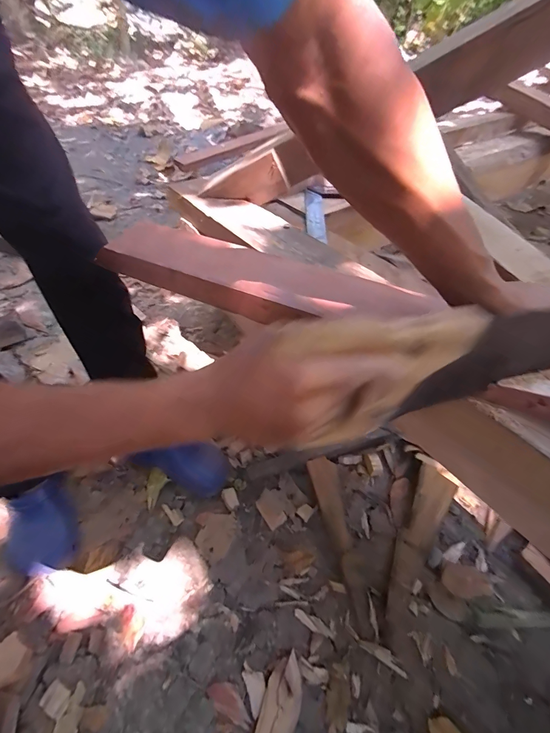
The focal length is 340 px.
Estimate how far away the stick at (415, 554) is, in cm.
63.8
